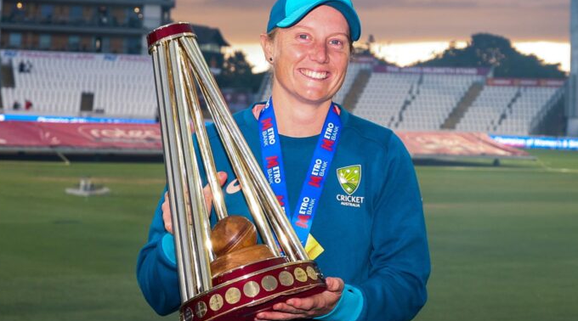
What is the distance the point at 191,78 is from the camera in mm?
2432

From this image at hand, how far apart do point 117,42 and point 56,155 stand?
125 feet

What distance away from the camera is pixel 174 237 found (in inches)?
88.1

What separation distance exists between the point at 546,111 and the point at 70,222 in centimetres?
4667

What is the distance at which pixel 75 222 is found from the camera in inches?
574

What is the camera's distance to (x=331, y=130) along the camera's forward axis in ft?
9.46

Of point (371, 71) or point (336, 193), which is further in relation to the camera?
point (371, 71)

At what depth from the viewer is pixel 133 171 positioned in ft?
82.5

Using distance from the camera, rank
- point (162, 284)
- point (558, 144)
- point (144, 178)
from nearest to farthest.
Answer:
point (162, 284) < point (144, 178) < point (558, 144)

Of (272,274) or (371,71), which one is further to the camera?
(371,71)

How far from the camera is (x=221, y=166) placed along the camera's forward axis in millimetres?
2830

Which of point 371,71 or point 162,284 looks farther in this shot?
point 371,71

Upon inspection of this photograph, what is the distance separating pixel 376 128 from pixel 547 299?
7.28 meters

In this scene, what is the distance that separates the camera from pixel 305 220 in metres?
2.77

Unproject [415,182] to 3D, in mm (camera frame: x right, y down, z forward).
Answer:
(374, 64, 2915)

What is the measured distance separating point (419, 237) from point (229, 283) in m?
0.94

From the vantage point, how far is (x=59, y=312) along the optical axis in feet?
28.1

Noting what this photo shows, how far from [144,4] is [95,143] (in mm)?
39023

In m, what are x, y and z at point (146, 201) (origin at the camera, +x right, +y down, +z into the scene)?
(-2.62, 0.76, 18.08)

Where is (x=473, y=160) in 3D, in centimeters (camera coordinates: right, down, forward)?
(646, 1, 3452)

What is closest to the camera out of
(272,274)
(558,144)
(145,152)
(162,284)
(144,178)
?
(272,274)

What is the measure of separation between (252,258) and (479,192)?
20.3 meters

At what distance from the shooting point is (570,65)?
54856 mm
